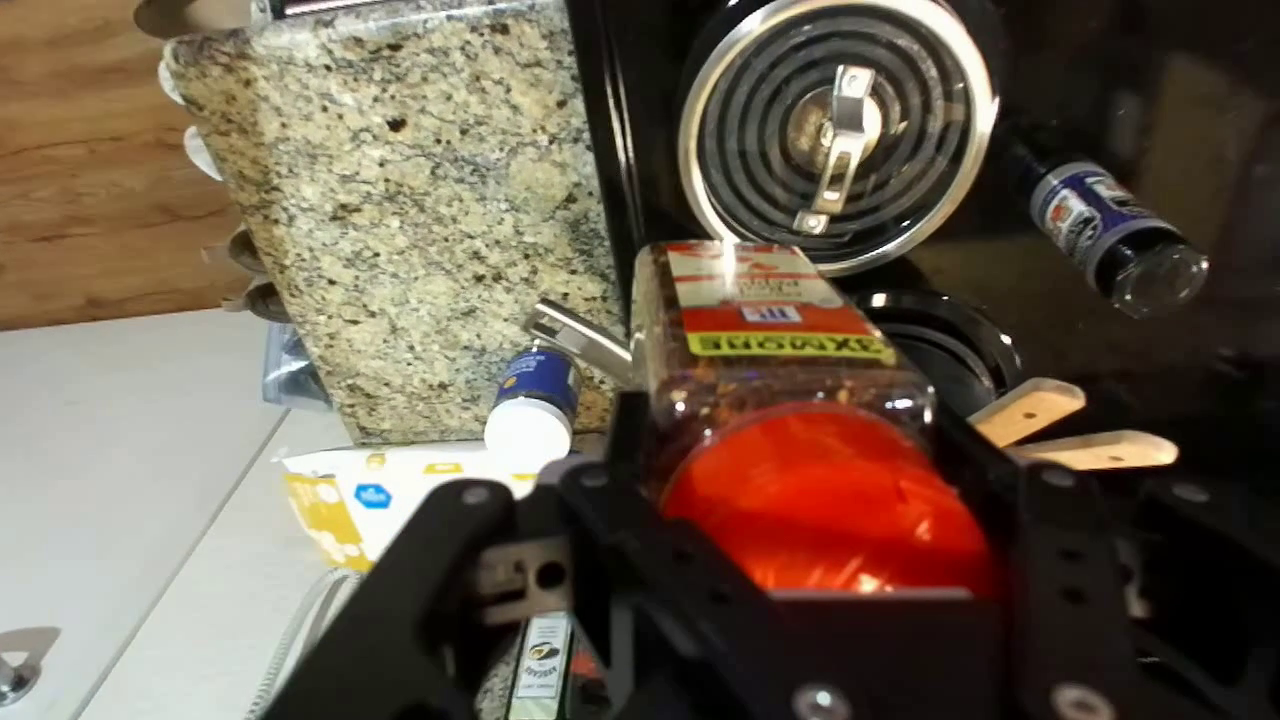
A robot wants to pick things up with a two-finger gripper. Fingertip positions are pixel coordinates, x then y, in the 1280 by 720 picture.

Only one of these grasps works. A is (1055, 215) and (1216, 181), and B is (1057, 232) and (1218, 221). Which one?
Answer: B

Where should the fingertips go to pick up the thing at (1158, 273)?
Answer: [[1075, 296], [1184, 207]]

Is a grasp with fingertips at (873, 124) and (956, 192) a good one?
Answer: No

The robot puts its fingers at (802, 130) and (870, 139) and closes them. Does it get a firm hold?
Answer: Yes

